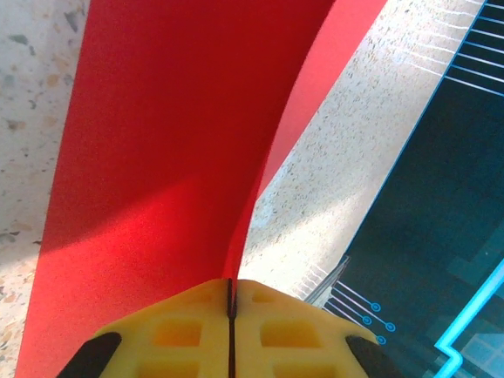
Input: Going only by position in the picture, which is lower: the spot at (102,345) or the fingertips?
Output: the spot at (102,345)
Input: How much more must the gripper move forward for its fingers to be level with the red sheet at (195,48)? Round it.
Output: 0.02 meters
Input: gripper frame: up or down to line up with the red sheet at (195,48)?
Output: up
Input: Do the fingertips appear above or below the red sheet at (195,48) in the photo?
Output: below
